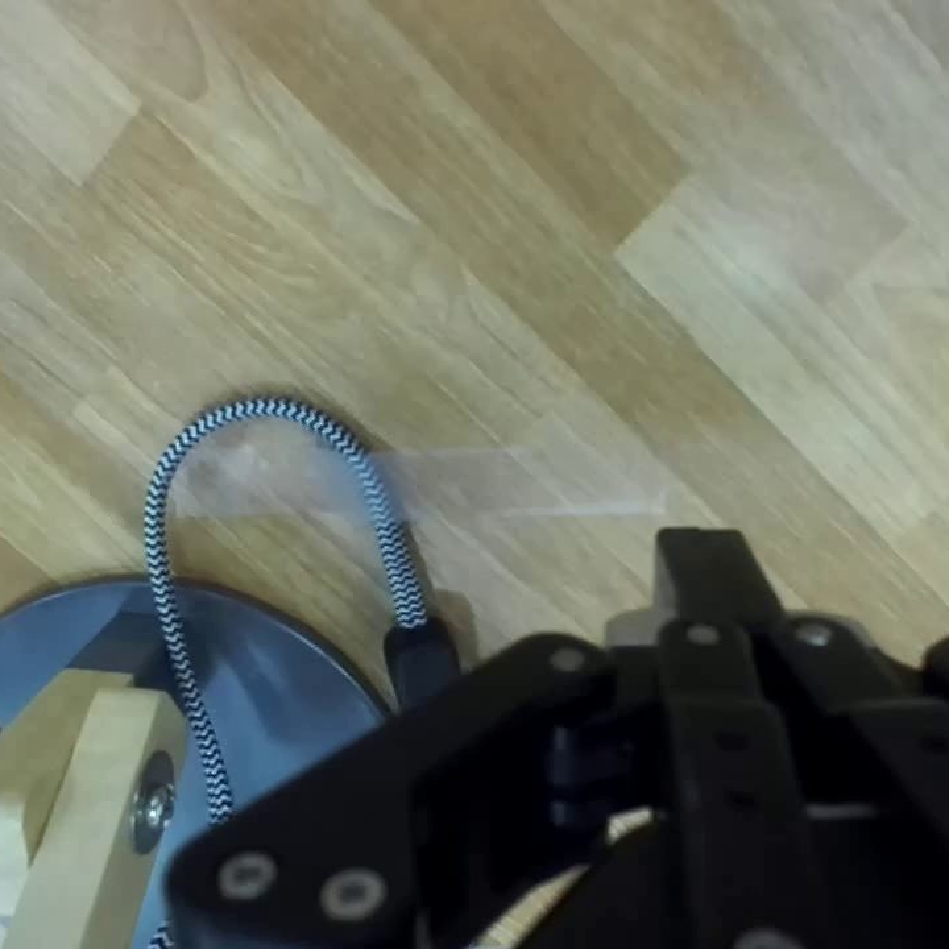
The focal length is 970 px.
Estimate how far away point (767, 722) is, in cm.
10.0
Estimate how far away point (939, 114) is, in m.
0.22
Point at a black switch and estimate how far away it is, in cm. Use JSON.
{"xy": [421, 658], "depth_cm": 25.2}
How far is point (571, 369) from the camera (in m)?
0.24
